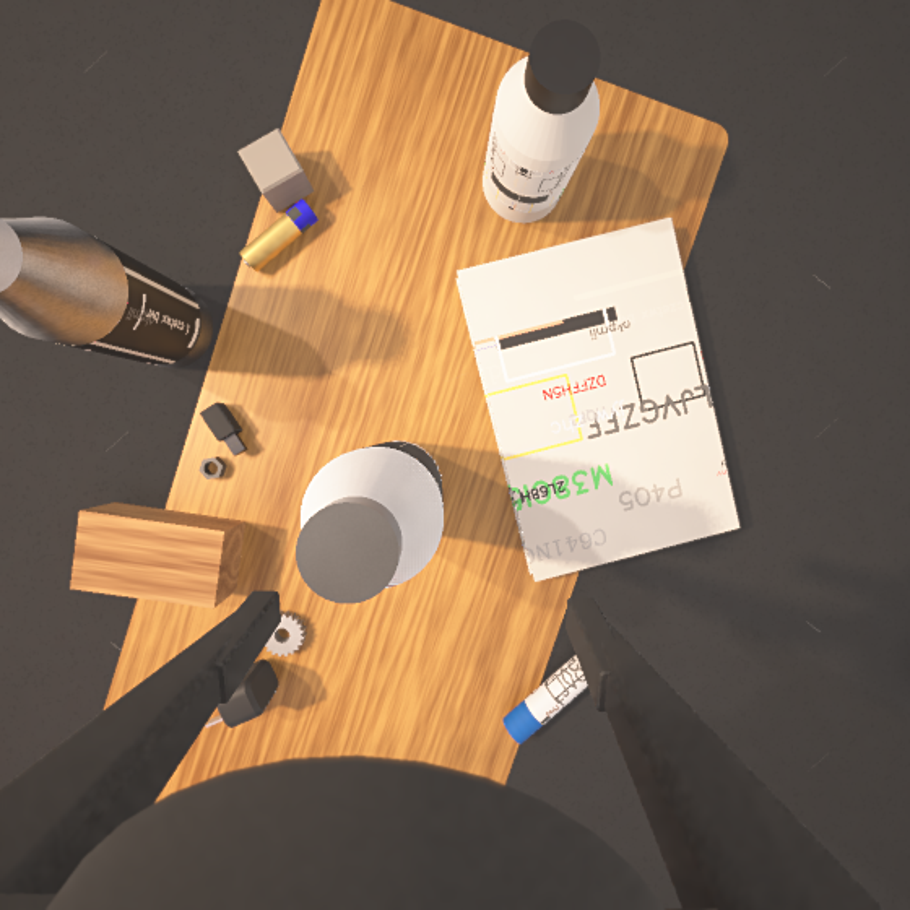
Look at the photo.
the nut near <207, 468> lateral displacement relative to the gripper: Left 0.148 m
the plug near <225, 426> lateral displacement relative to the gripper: Left 0.131 m
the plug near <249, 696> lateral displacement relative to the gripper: Left 0.110 m
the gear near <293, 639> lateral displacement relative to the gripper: Left 0.094 m
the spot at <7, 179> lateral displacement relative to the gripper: Left 0.264 m
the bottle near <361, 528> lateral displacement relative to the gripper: Left 0.017 m
